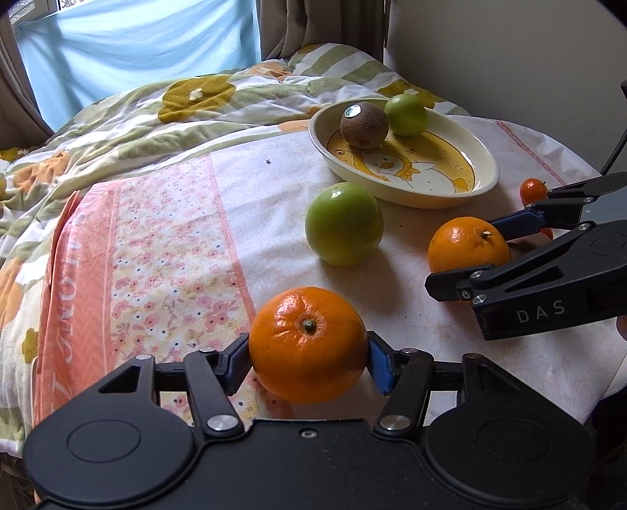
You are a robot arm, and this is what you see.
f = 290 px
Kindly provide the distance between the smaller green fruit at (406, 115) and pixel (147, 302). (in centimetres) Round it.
31 cm
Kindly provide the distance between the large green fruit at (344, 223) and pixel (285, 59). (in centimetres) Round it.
125 cm
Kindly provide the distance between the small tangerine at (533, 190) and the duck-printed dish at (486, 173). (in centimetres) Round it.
6 cm
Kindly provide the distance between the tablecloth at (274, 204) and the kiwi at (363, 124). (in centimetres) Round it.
12 cm
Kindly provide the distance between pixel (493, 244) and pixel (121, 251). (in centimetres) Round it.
28 cm
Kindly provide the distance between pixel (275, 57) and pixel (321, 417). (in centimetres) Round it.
137 cm
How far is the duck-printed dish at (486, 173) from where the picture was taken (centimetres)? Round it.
24 cm
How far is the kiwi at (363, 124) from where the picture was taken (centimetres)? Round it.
26 cm
